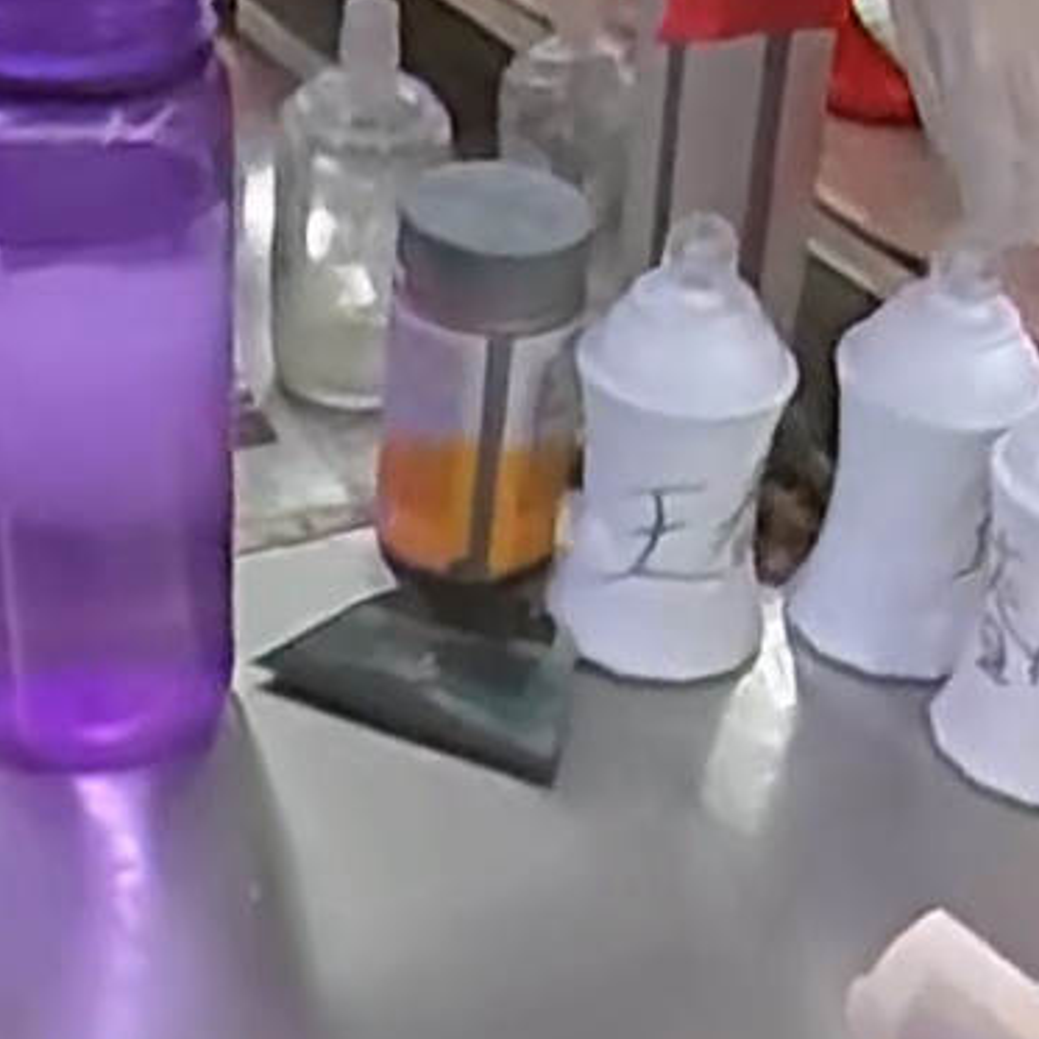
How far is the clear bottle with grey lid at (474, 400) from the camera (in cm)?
59.6
